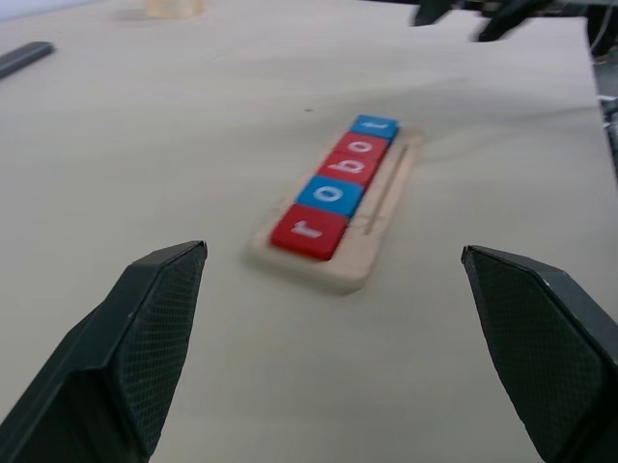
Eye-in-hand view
depth of the spot at 403,152	9.5 inches
camera range to the spot at 39,66	14.9 inches
camera-nearest of the spot at 280,200 and the spot at 144,301	The spot at 144,301
the spot at 48,366 z-depth	2.2 inches
the spot at 594,311 z distance from camera	2.6 inches
estimated depth of the spot at 569,314	2.5 inches
range the spot at 594,311 to the spot at 280,200	6.7 inches
Euclidean distance the spot at 403,152 to the spot at 144,301	8.2 inches
